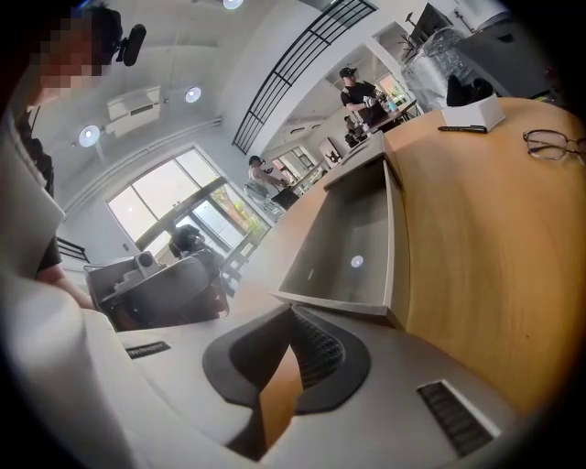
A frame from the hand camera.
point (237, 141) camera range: 199.4 inches
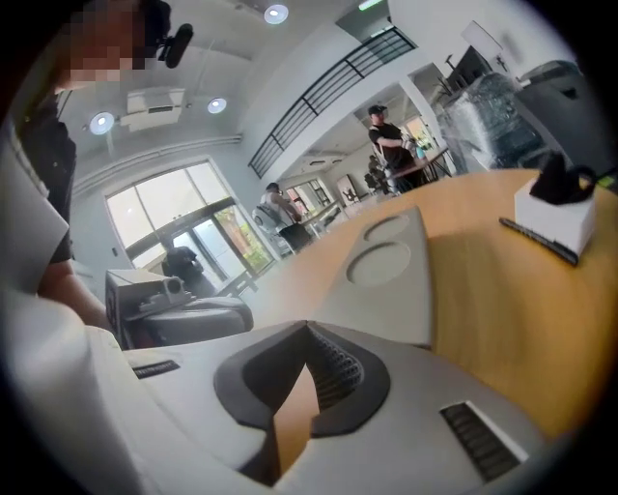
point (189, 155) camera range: 146.5 inches
